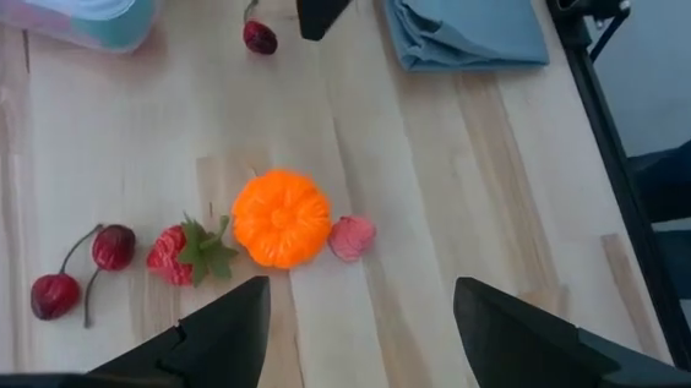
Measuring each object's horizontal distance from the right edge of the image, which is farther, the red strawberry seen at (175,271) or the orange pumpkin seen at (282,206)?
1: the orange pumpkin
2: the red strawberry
2

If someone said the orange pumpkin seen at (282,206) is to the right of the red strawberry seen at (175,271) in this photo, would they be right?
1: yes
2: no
1

